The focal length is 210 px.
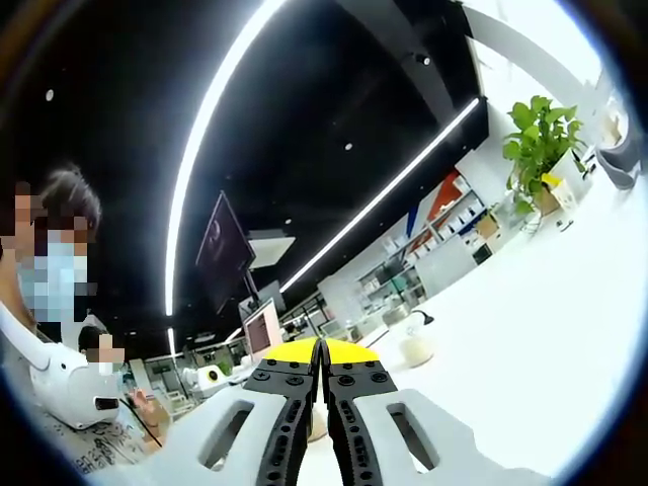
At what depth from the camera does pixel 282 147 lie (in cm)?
245.9

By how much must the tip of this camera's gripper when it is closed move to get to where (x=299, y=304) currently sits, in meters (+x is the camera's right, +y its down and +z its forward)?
(-0.577, 1.569, 5.246)

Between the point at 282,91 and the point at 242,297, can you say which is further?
the point at 242,297

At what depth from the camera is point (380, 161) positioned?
347.8 cm

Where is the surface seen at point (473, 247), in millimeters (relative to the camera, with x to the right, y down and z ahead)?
(2485, 95, 2847)

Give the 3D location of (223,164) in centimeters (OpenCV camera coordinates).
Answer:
(-116.8, -92.4, 225.0)

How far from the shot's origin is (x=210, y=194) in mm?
2505

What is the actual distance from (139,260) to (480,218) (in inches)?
266.42

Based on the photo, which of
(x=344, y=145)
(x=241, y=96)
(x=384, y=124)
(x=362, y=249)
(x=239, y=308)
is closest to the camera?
(x=241, y=96)

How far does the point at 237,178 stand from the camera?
2524 mm

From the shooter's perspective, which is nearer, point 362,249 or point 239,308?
point 239,308

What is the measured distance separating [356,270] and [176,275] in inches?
165.64

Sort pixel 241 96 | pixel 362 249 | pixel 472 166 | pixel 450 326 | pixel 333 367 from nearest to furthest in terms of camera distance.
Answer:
pixel 333 367 < pixel 450 326 < pixel 241 96 < pixel 472 166 < pixel 362 249

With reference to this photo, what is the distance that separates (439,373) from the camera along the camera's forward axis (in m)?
0.23

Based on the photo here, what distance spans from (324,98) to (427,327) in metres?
2.47

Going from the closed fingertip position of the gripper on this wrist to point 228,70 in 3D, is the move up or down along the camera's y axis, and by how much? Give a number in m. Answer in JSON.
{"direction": "up", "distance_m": 1.272}

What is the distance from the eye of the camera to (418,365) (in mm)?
313

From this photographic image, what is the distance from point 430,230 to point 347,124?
11.329 ft

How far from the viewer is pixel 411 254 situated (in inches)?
201.70

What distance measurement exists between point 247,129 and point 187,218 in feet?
4.97

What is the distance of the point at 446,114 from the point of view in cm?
291.1

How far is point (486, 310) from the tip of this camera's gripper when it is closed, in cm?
39.8

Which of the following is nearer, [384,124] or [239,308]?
[239,308]

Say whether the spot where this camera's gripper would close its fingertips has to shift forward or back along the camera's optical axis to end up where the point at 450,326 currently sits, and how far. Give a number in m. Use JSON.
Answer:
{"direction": "forward", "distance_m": 0.283}

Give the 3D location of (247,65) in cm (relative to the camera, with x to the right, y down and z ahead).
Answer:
(-68.0, -163.7, 138.7)

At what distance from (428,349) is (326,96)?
2.56m

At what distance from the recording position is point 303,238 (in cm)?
433.8
